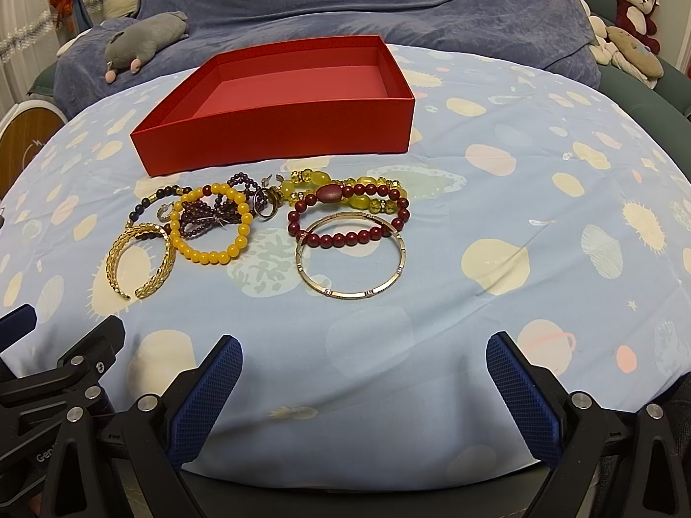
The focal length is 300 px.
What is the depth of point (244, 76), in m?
0.367
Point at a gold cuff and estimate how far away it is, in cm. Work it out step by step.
Pixel: (339, 215)
Endpoints: (295, 255), (405, 255)
Span in the image = 405 - 295 = 110 px
Real span ≈ 6.4 cm
Distance = focal length * real span / span in the image = 300 * 6.4 / 110 = 17.5 cm
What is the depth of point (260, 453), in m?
0.109
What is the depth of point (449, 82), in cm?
35.1
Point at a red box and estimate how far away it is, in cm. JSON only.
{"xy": [342, 85], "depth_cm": 32.9}
